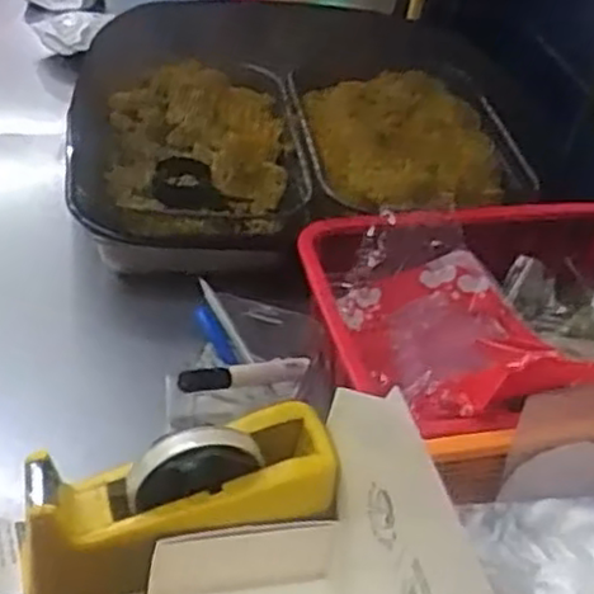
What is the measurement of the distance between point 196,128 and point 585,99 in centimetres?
39.9

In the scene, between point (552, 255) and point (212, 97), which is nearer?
point (552, 255)

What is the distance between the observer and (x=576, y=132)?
2.839 ft

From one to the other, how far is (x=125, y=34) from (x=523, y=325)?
22.37 inches

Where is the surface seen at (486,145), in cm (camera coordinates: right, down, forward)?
(18.9, -15.2, 86.0)

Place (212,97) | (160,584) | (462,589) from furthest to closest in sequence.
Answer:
(212,97), (160,584), (462,589)

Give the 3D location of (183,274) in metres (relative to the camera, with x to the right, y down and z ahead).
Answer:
(-0.104, -0.020, 0.766)

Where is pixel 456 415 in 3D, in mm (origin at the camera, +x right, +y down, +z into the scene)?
(103, 77, 559)

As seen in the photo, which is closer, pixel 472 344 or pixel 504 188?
pixel 472 344

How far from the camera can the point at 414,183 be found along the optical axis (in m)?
0.804

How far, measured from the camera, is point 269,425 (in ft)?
1.795

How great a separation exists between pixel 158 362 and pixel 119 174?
0.283 meters

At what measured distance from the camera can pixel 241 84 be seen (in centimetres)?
93.8

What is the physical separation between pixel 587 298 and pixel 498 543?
33.3 cm

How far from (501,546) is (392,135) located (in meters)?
0.497

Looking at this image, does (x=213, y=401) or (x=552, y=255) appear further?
(x=552, y=255)

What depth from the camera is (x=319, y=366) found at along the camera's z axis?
2.276 feet

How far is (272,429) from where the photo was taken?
1.788 ft

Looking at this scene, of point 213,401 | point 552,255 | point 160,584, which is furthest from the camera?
point 552,255

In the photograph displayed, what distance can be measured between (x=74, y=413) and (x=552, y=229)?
0.647 m

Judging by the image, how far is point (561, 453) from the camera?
54.9cm

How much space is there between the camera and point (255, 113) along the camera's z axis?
0.913 m

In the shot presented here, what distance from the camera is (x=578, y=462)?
55.5cm
